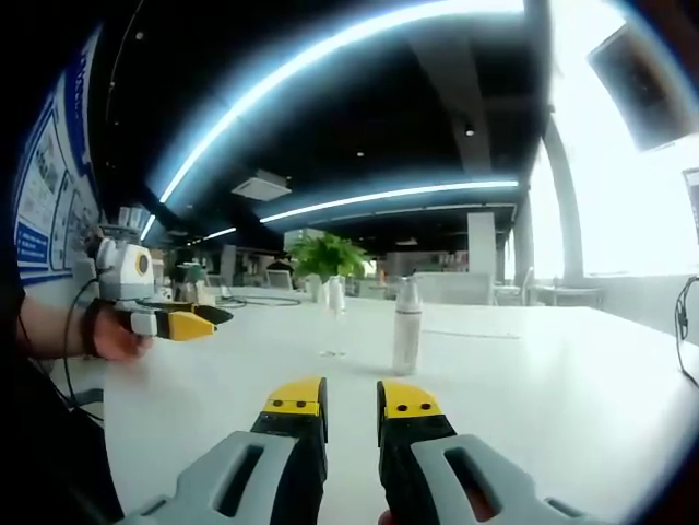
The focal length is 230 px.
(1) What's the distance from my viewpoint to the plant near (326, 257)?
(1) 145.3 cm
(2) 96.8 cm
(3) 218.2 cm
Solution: (2) 96.8 cm
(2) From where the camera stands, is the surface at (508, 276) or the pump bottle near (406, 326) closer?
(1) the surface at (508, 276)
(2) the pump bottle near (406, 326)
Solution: (2) the pump bottle near (406, 326)
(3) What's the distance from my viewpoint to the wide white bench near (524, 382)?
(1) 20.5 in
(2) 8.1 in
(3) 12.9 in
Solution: (2) 8.1 in
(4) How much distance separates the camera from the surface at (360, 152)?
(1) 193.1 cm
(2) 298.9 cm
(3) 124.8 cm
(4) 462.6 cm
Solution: (2) 298.9 cm
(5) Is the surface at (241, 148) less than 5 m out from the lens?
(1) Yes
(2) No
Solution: (1) Yes
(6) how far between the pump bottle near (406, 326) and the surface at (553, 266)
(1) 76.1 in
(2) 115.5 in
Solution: (2) 115.5 in
